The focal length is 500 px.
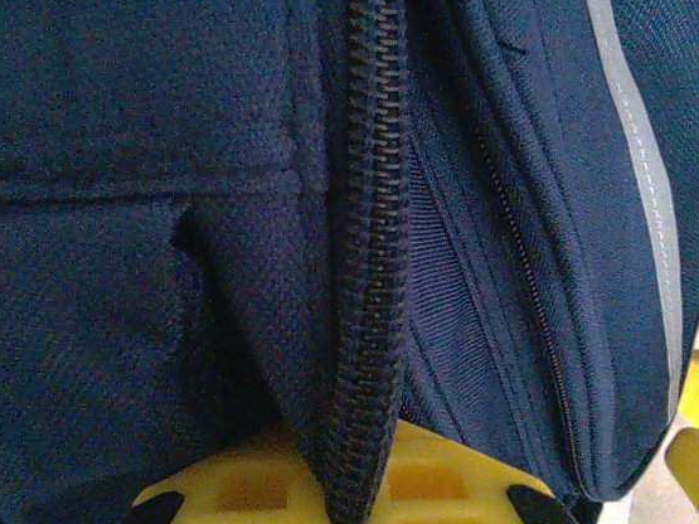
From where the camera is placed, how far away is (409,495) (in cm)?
7.3

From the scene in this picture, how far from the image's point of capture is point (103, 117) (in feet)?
0.199

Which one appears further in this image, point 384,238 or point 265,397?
point 265,397

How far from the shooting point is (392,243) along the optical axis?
0.201 ft

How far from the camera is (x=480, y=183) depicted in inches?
3.80

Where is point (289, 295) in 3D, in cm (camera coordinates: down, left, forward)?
(0.4, 0.8, 6.5)

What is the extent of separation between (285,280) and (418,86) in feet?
0.147

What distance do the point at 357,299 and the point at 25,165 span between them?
4.6 centimetres

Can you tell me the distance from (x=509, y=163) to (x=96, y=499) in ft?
0.302

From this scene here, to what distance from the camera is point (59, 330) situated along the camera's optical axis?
68mm

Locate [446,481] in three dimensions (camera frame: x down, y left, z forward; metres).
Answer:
(0.031, -0.014, 0.071)

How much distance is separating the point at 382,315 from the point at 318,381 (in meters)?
0.015

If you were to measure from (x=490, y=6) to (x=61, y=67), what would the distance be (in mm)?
66

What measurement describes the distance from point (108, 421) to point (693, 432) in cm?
17.3

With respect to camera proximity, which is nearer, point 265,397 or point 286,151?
point 286,151

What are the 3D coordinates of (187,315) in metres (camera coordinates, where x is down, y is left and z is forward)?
(0.007, 0.023, 0.068)

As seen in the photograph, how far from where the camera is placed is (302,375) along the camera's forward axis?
6.8cm

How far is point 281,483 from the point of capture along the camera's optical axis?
71 mm

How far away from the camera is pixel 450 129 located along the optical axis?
91 mm

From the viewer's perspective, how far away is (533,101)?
3.56 inches

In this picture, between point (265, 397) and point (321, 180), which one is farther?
point (265, 397)
